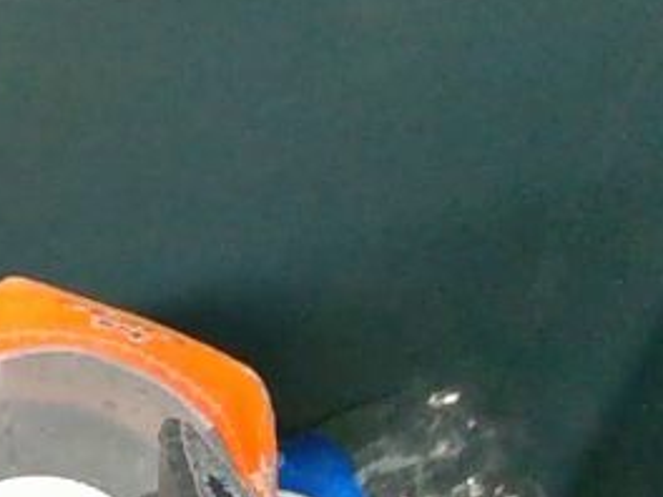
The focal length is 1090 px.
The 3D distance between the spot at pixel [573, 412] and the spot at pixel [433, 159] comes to 13.7 cm.
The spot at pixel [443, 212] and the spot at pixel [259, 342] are 7.1 cm apart.
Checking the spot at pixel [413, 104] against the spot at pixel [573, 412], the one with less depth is the spot at pixel [413, 104].
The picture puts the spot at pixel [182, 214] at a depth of 30.6 cm.
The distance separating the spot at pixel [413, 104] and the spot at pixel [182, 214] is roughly 6.9 cm.
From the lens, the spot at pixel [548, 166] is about 32.5 cm away.
